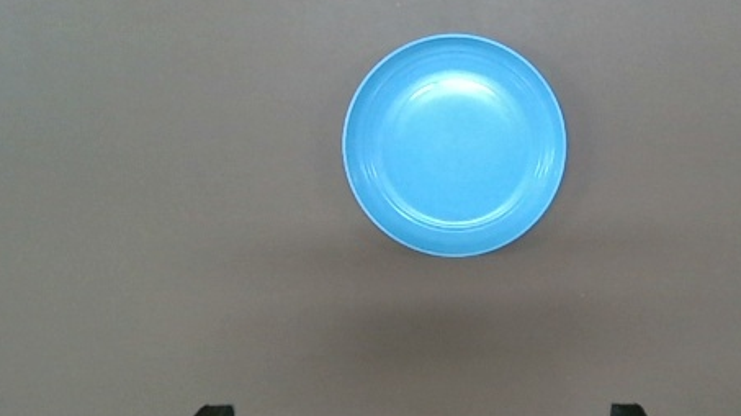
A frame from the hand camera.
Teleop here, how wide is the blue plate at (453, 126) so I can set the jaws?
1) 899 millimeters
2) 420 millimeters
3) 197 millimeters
3)
